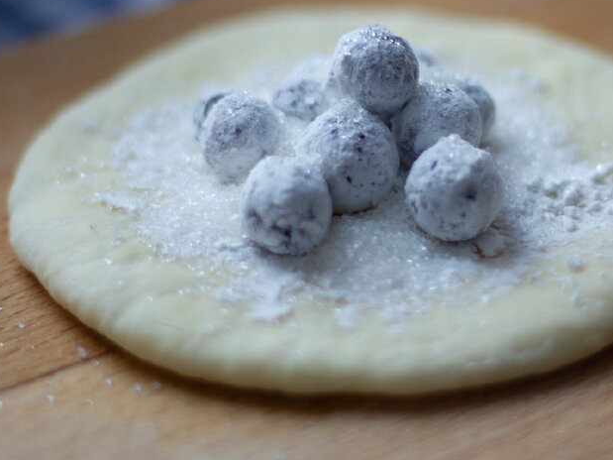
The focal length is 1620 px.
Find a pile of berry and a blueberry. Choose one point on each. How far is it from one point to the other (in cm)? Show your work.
Pile of berry: at (357, 146), depth: about 23.2 cm
Blueberry: at (352, 155), depth: about 23.1 cm
Offset across the image: about 0.2 cm
Depth offset = 23.2 - 23.1 = 0.1 cm
Total distance = sqrt(offset across the image^2 + depth offset^2) = sqrt(0.2^2 + 0.1^2) = 0.2 cm
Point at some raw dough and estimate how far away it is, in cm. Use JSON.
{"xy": [365, 310], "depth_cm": 22.4}
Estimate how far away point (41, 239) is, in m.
0.24
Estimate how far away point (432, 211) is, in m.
0.23
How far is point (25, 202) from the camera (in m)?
0.25
